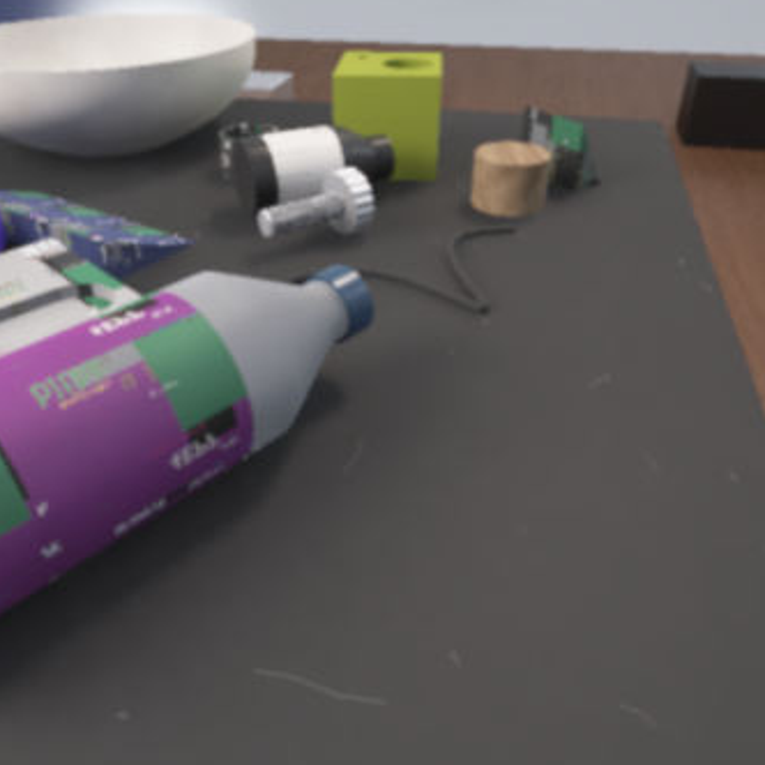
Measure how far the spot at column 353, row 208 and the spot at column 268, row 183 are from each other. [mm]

Approximately 58 mm

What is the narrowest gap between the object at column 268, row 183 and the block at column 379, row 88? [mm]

Approximately 10 mm

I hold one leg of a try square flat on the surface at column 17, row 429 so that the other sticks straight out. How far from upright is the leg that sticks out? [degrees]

Approximately 35 degrees

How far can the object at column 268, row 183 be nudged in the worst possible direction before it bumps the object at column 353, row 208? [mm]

Approximately 7 mm

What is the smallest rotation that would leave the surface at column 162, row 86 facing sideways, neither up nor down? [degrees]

Approximately 11 degrees

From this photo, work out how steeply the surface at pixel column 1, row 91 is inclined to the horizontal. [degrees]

Approximately 82 degrees

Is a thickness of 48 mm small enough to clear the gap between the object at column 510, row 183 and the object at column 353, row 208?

Yes

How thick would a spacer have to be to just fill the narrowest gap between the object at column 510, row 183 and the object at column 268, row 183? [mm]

Approximately 52 mm

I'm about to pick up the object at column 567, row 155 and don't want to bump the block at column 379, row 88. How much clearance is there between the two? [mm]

Approximately 61 mm

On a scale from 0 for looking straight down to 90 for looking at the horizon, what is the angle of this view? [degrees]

Approximately 54 degrees

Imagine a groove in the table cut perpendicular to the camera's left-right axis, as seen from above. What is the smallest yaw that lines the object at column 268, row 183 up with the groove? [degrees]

Approximately 63 degrees

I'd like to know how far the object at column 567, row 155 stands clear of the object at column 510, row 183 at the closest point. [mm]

Approximately 27 mm

